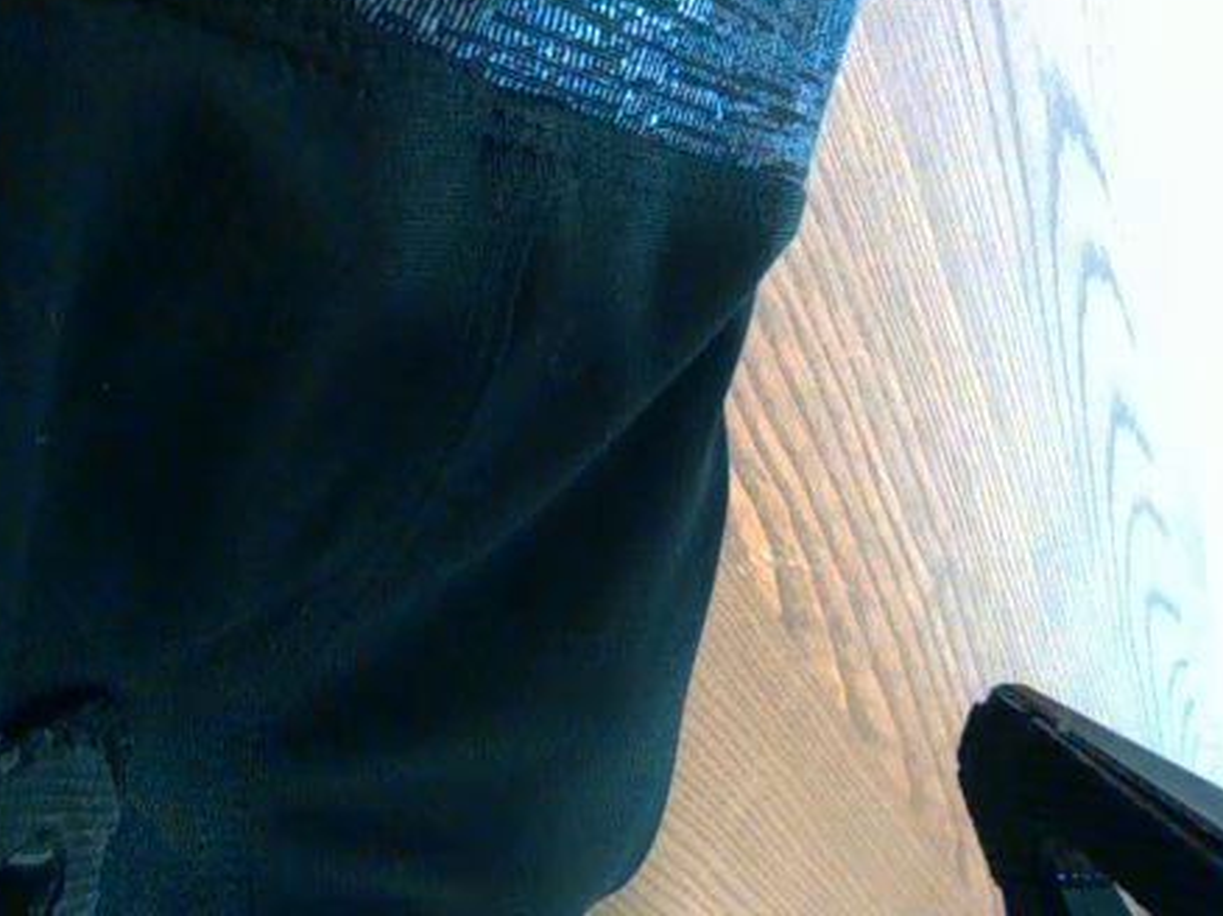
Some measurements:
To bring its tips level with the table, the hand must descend 9.1 cm.
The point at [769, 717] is 0.0 cm above the table.
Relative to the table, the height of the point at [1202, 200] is 2.0 cm.
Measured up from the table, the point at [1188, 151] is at 1.6 cm.
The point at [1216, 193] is 2.7 cm above the table.
